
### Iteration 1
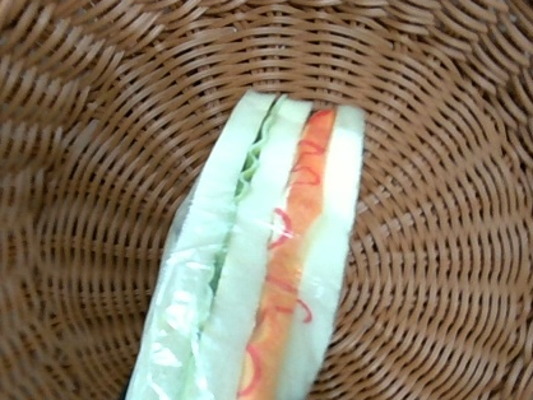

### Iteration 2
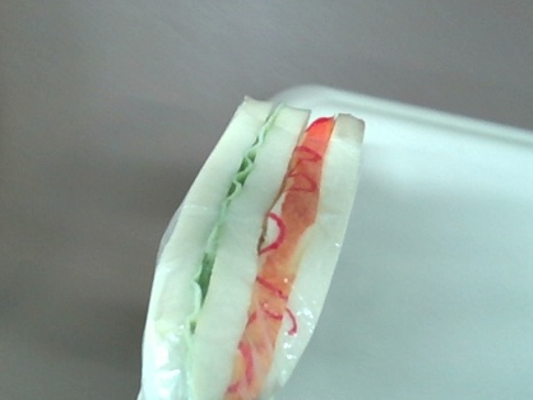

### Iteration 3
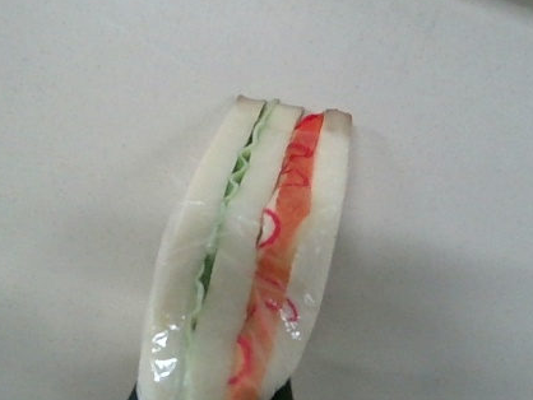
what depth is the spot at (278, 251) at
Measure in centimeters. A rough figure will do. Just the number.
14
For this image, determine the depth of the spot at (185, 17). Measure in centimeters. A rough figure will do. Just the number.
19
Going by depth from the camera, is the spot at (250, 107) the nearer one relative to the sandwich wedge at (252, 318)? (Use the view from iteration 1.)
No
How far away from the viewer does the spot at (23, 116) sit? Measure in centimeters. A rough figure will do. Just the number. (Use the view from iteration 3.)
20
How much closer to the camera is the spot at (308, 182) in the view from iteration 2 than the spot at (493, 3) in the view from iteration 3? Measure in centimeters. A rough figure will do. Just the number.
4
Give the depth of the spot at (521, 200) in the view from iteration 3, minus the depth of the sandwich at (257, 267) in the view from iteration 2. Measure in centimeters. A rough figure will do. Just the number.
7
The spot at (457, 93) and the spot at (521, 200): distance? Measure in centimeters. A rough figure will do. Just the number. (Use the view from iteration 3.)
5
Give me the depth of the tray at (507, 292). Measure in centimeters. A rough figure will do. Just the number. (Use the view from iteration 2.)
27
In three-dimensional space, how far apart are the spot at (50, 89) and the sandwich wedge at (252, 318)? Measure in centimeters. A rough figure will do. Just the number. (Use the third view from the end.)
12
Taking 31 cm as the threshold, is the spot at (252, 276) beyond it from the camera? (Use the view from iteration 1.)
No
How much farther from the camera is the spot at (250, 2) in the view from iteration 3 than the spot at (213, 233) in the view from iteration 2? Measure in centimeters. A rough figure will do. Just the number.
6
